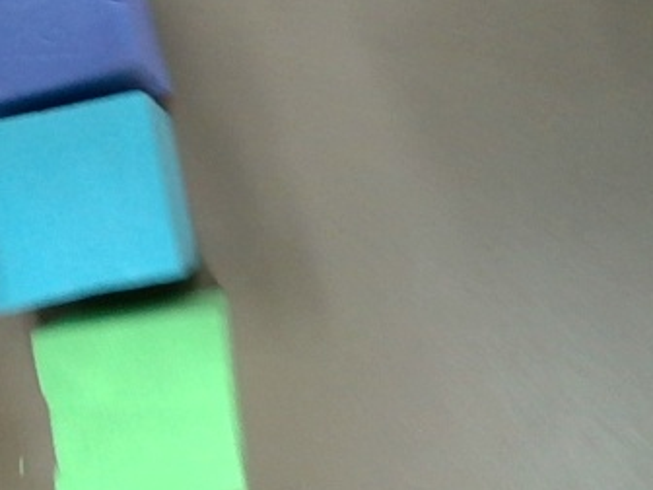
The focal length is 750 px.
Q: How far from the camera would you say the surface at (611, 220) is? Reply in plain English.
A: The camera is separated from the surface at (611, 220) by 29.1 centimetres.
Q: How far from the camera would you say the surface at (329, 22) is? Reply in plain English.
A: The camera is separated from the surface at (329, 22) by 29.0 centimetres.
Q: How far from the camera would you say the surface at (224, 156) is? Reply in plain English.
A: The camera is separated from the surface at (224, 156) by 29.3 centimetres.
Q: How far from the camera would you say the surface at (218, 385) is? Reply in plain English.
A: The camera is separated from the surface at (218, 385) by 23.9 centimetres.
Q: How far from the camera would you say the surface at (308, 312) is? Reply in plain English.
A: The camera is separated from the surface at (308, 312) by 29.5 centimetres.
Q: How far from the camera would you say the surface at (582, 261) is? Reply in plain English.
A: The camera is separated from the surface at (582, 261) by 29.2 centimetres.
